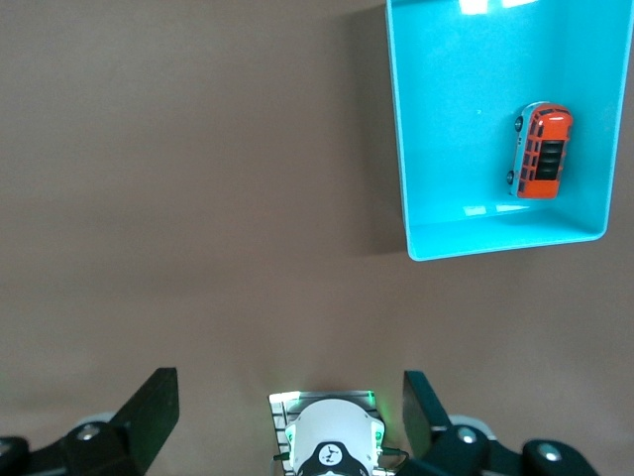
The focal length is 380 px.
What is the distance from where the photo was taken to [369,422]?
696 mm

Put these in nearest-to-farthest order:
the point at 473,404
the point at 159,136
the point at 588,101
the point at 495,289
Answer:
the point at 588,101
the point at 159,136
the point at 495,289
the point at 473,404

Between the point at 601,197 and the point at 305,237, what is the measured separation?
15.32 inches

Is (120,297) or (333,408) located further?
(333,408)

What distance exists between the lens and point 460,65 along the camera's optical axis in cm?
49.7

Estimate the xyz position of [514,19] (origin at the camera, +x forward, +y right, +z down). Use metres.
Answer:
(0.475, 0.244, -0.275)

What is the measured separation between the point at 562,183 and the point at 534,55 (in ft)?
0.588

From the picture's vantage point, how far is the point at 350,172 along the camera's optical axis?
21.69 inches

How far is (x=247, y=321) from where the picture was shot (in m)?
0.649

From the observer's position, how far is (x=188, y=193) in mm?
573

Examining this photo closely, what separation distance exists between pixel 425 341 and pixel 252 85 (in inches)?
19.07

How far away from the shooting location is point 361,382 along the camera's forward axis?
68.4cm

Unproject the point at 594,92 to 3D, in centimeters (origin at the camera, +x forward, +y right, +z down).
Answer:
(44.9, 32.6, -17.4)

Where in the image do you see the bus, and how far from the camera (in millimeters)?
(544, 152), 477 millimeters

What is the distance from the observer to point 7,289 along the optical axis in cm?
64.6

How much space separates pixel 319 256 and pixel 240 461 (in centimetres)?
48.3

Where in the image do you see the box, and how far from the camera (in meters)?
(496, 241), 0.494 meters

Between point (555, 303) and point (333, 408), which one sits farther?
point (333, 408)

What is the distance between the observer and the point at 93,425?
0.364ft
